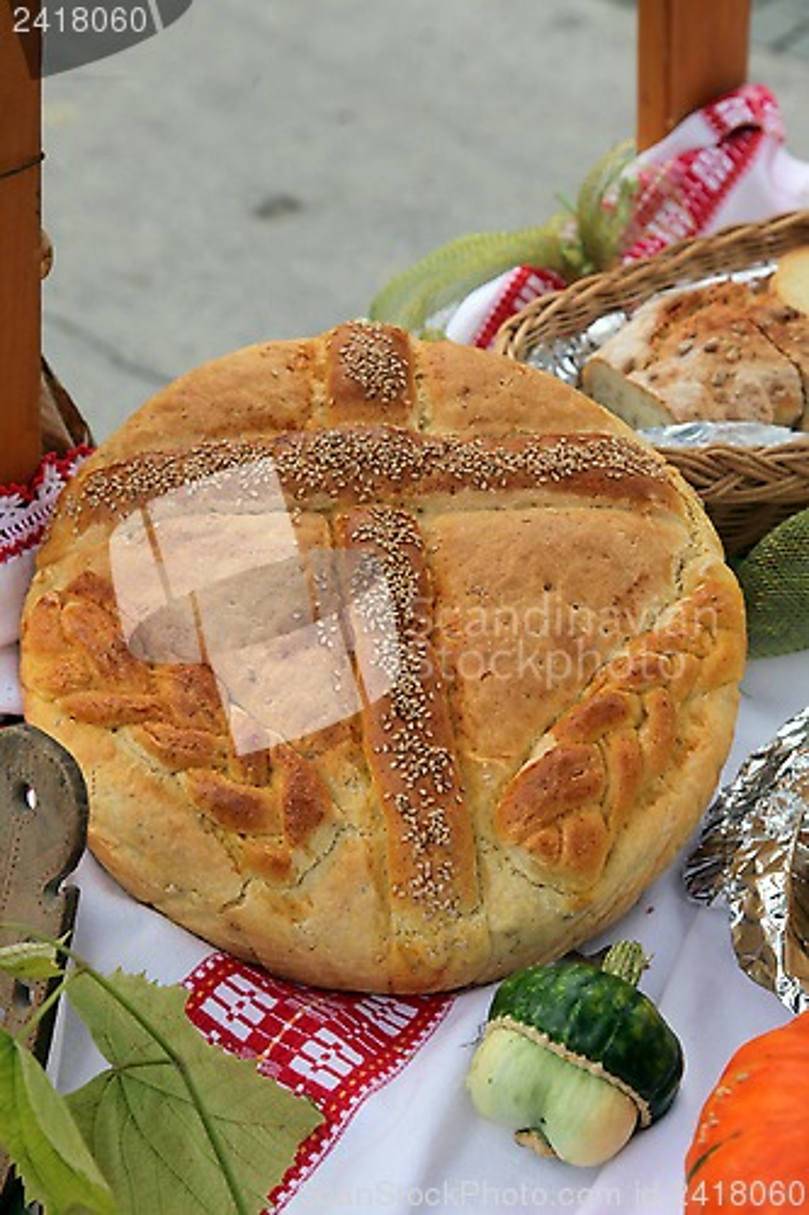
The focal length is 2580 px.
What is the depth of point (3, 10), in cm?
117.2
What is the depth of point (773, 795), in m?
1.253
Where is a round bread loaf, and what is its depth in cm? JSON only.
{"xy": [382, 659], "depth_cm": 122.4}
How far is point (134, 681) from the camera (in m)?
1.230
